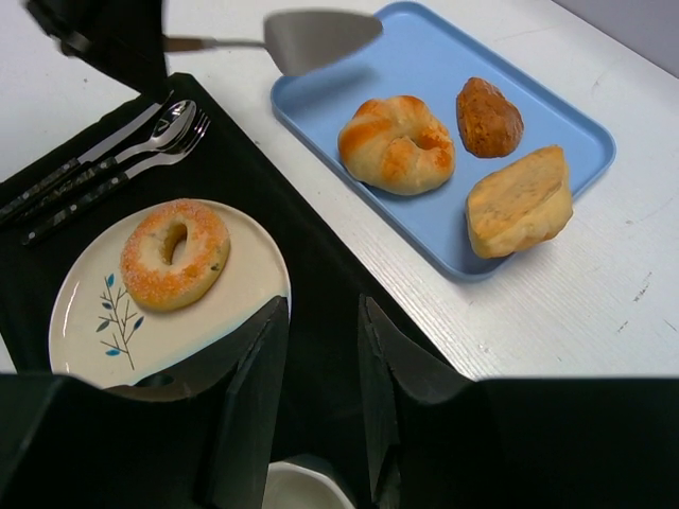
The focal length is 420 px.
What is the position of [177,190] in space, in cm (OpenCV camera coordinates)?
(-15.9, -6.9, 40.5)

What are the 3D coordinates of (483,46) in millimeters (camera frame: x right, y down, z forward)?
(159, -238, 456)

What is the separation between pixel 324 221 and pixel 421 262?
95 millimetres

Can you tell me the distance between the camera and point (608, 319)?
339 mm

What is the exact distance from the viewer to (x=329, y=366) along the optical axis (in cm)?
32.6

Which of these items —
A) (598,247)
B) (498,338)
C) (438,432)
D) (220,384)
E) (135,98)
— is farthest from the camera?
(135,98)

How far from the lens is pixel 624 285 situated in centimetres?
34.9

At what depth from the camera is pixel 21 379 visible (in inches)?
1.33

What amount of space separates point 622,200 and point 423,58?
25.3 centimetres

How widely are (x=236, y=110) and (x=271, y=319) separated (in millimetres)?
393

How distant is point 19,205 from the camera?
39.6cm

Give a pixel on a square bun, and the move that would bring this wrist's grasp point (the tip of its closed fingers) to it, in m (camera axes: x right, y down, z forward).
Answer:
(518, 202), offset (0.145, -0.062, 0.172)

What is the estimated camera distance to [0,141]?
455 mm

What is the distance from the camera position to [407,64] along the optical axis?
46.2 cm

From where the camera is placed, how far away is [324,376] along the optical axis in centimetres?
32.4

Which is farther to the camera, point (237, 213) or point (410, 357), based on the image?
point (237, 213)

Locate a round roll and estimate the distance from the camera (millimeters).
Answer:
(397, 142), 368 millimeters

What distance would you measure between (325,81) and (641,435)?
1.576 ft

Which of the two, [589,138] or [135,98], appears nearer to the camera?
[589,138]
